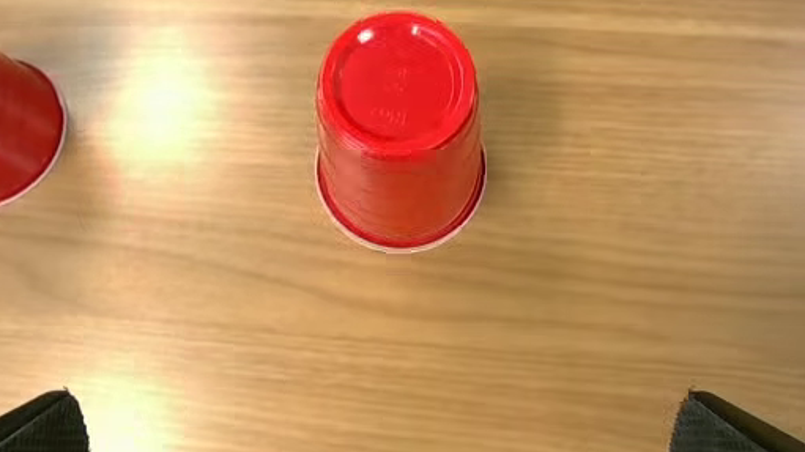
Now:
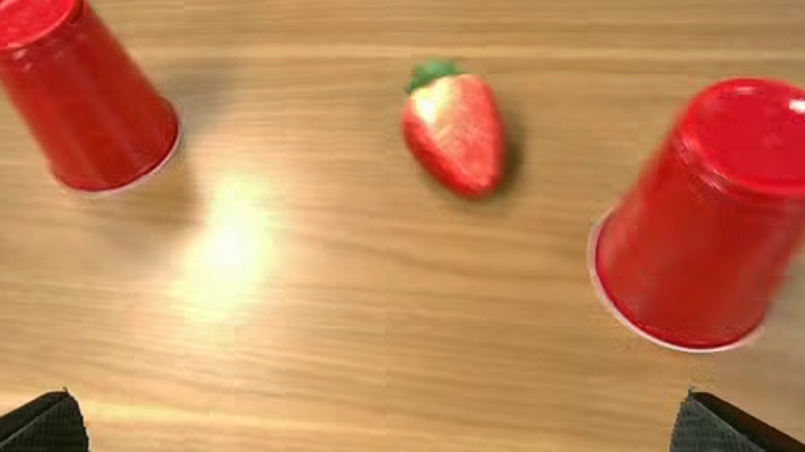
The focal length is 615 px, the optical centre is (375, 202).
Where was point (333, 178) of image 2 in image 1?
[246, 190]
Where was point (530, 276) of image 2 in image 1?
[456, 318]
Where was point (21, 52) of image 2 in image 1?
out of view
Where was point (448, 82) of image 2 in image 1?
hidden
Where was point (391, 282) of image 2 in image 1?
[311, 323]
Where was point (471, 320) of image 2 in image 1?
[393, 368]
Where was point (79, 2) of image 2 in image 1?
out of view
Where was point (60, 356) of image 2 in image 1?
out of view
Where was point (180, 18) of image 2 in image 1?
out of view
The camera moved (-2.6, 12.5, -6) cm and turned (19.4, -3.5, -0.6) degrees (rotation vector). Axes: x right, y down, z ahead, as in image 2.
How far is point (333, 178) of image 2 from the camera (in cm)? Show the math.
Match in image 1: (246, 190)
Lens distortion: small
With the camera's turn undone = (246, 190) rotated by (-19.4, 3.5, 0.6) degrees = (278, 403)
Parallax in y = 403 - 178 = 225 px
Pixels from centre = 403 - 202 = 201 px
Depth = (focal length * move down - pixels from centre * move ahead) / parallax = (615 * 12.5 - 201 * (-6)) / 225 = (7687.5 - (-1206)) / 225 = 8893.5 / 225 = 39.5 cm
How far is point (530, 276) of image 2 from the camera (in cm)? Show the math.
Match in image 1: (456, 318)
Lens distortion: small
With the camera's turn undone = (456, 318) rotated by (-19.4, 3.5, 0.6) degrees = (506, 562)
Parallax in y = 562 - 276 = 286 px
Pixels from centre = 562 - 202 = 360 px
Depth = (focal length * move down - pixels from centre * move ahead) / parallax = (615 * 12.5 - 360 * (-6)) / 286 = (7687.5 - (-2160)) / 286 = 9847.5 / 286 = 34.4 cm
